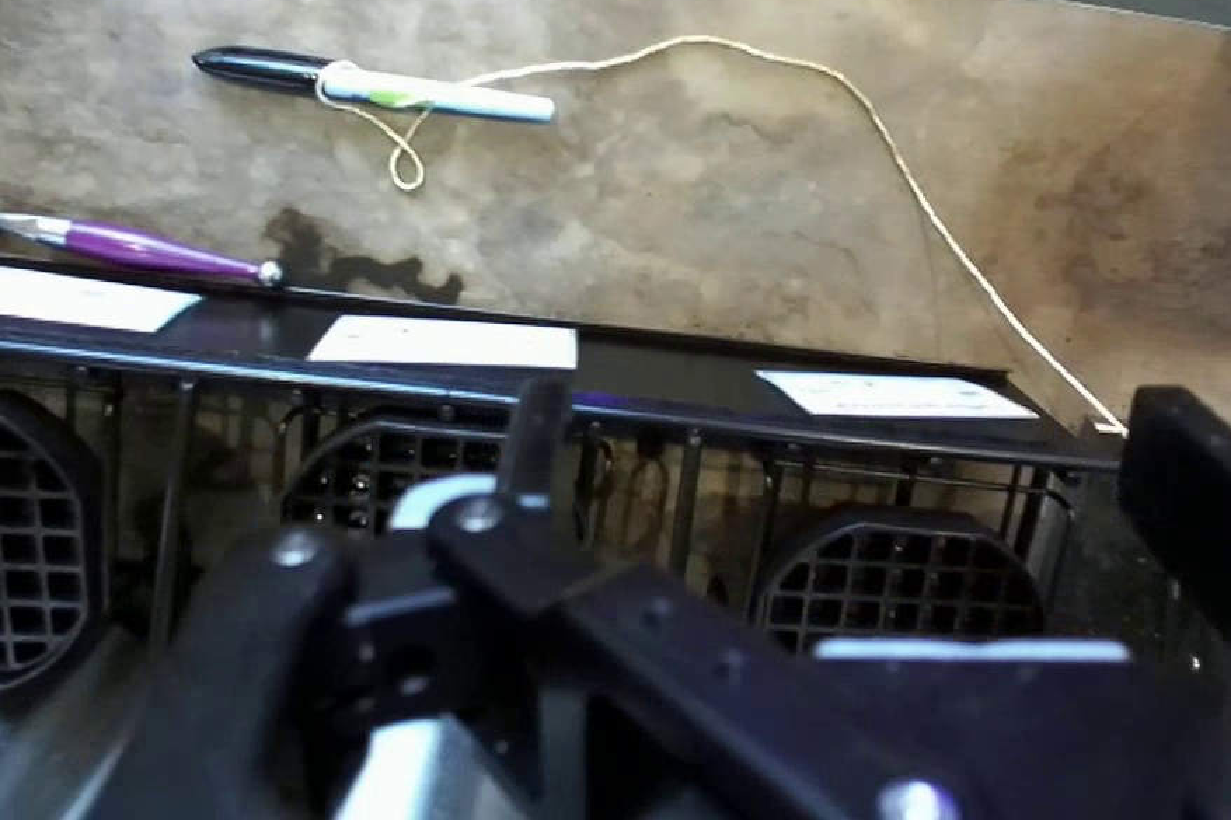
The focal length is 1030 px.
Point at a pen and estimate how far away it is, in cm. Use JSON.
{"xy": [260, 67], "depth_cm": 39.0}
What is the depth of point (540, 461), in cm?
13.0
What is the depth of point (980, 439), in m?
0.36
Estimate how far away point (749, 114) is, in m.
0.42
